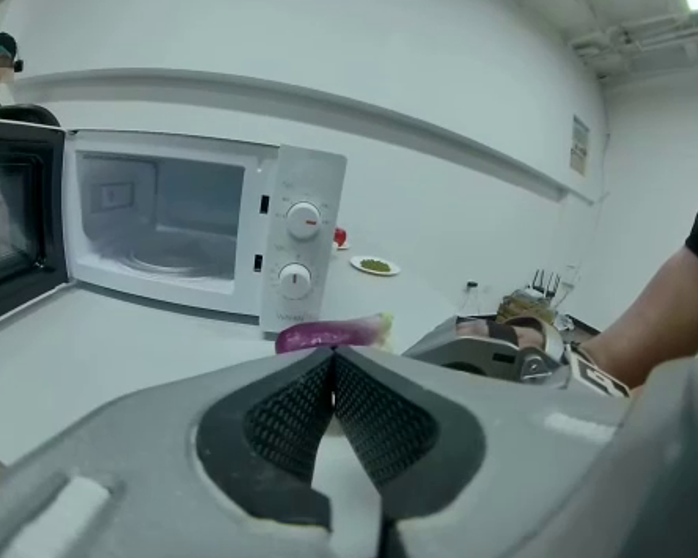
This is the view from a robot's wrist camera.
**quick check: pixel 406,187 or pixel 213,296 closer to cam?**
pixel 213,296

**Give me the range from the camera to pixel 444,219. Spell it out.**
five feet

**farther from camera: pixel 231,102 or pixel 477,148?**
pixel 477,148

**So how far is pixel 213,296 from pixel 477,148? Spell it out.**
six feet

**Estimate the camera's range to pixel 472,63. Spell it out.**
four feet

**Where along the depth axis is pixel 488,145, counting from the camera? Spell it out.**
four feet

